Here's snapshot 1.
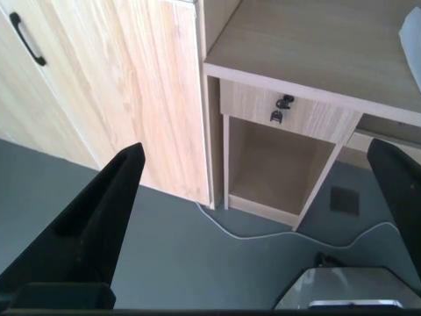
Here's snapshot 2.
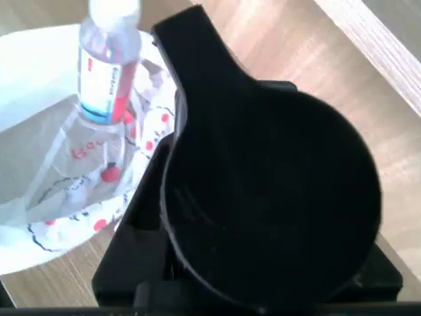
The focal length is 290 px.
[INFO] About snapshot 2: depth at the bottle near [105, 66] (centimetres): 26.6
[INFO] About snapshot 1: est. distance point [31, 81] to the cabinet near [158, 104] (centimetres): 37.0
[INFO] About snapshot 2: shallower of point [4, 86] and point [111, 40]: point [111, 40]
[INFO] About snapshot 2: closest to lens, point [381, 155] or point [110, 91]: point [110, 91]
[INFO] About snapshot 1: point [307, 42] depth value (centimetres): 57.2
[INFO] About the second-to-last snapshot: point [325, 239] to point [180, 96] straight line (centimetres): 73.5
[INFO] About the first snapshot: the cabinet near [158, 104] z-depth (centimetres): 67.3
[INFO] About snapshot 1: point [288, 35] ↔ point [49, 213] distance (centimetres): 104.8
